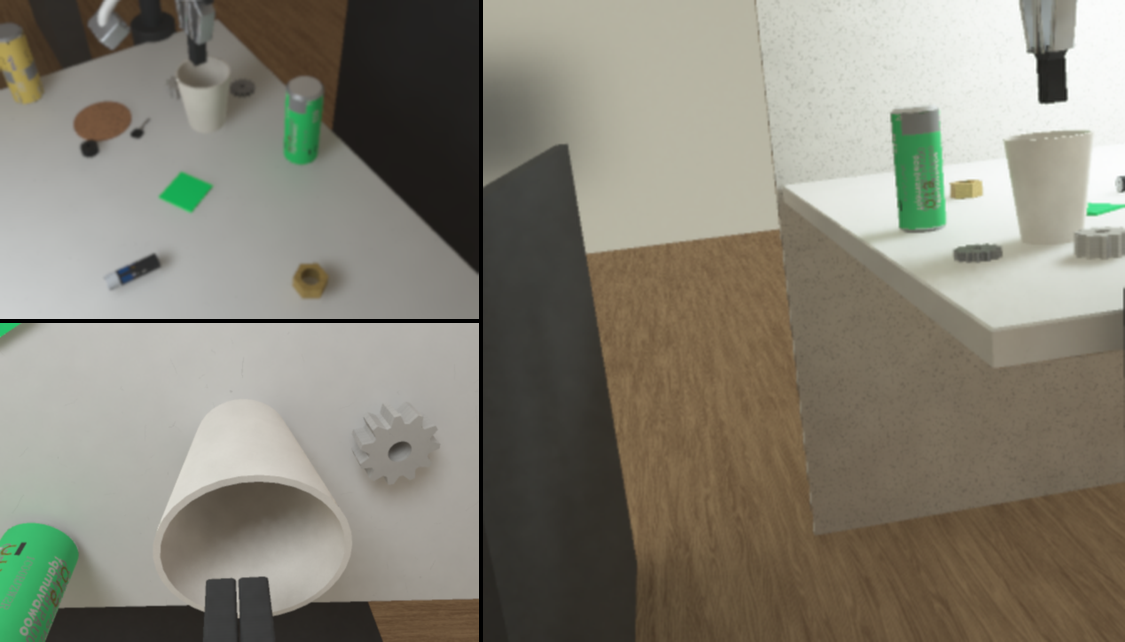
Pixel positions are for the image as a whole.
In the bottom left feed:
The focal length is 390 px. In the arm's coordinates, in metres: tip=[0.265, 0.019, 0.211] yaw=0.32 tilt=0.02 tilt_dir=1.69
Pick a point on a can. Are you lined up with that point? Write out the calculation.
Can: pixel (20, 585)
Where the gripper would land: (230, 432)
Gap right in the image ~ -0.128 m
Gap up in the image ~ -0.068 m
Image right, in the arm's axes = (cos(yaw), sin(yaw)) = (cos(0.32), sin(0.32)) = (0.949, 0.315)
Image up, in the arm's axes = (-sin(yaw), cos(yaw)) = (-0.315, 0.949)
Move = gap right * image right + gap up * image up = -0.128 * (0.949, 0.315) + (-0.068) * (-0.315, 0.949) = (-0.100, -0.105) m
Goal = tip + move = (0.265, 0.019) + (-0.100, -0.105) = (0.165, -0.086) m
Distance to move = sqrt((-0.100)**2 + (-0.105)**2) = 0.145 m
Lined up (within 0.02 m)? 0.145 >= 0.02, so no
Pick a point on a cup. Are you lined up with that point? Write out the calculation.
Cup: pixel (250, 512)
Where the gripper would land: (230, 432)
Gap right in the image ~ 0.010 m
Gap up in the image ~ -0.040 m
Image right, in the arm's axes = (cos(yaw), sin(yaw)) = (cos(0.32), sin(0.32)) = (0.949, 0.315)
Image up, in the arm's axes = (-sin(yaw), cos(yaw)) = (-0.315, 0.949)
Move = gap right * image right + gap up * image up = 0.010 * (0.949, 0.315) + (-0.040) * (-0.315, 0.949) = (0.022, -0.035) m
Goal = tip + move = (0.265, 0.019) + (0.022, -0.035) = (0.287, -0.016) m
Distance to move = sqrt(0.022**2 + (-0.035)**2) = 0.041 m
Lined up (within 0.02 m)? 0.041 >= 0.02, so no
